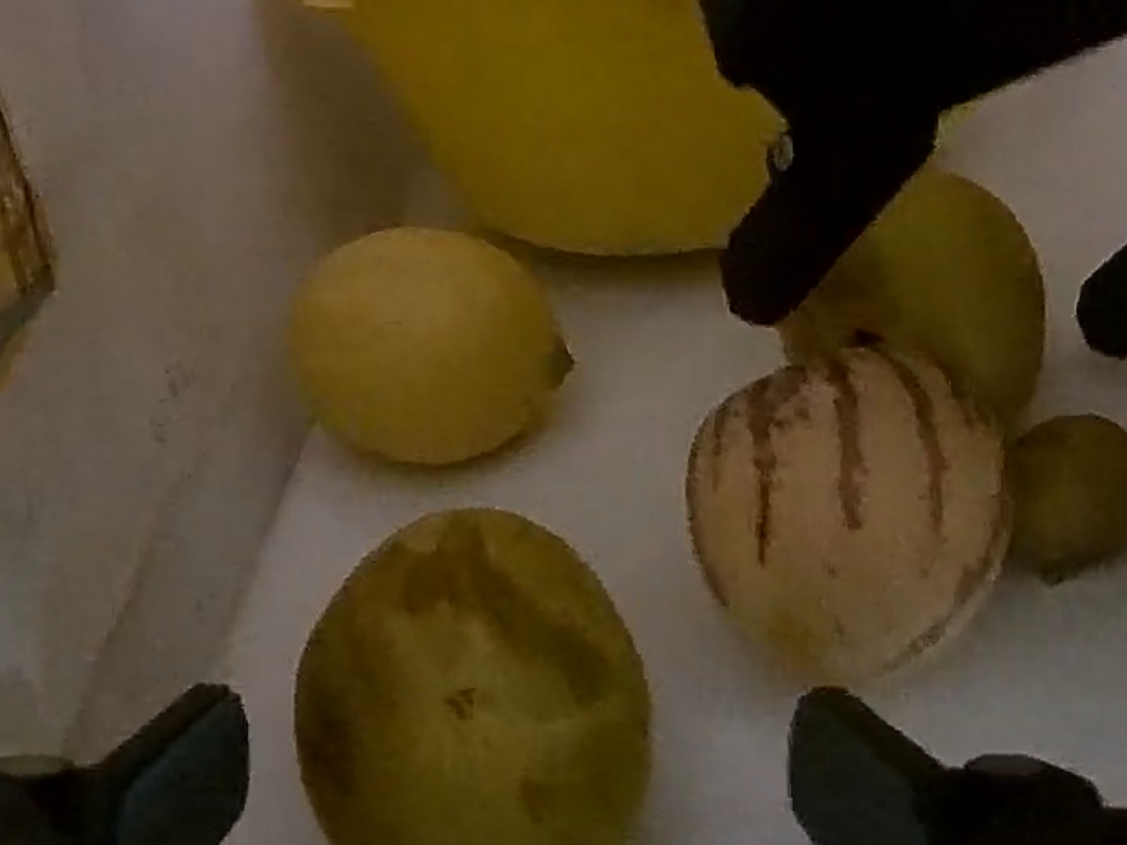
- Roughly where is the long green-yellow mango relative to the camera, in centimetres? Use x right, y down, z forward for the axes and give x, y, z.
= (-0.5, 4.0, 14.7)
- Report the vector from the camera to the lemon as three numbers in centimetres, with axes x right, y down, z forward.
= (-1.9, -1.4, 25.2)
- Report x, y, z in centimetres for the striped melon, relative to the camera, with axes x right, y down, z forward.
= (4.6, 1.3, 16.6)
